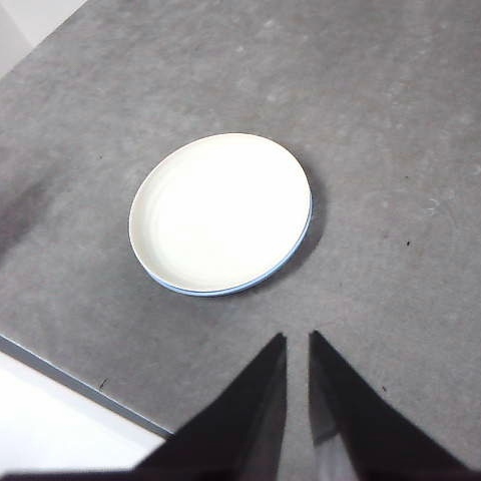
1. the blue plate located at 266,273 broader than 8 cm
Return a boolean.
True
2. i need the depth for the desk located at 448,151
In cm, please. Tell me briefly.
It's roughly 51 cm from the lens.
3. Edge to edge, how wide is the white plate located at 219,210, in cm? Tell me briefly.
I'd estimate 20 cm.
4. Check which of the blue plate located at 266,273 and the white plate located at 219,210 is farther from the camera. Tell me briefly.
Farther: the white plate
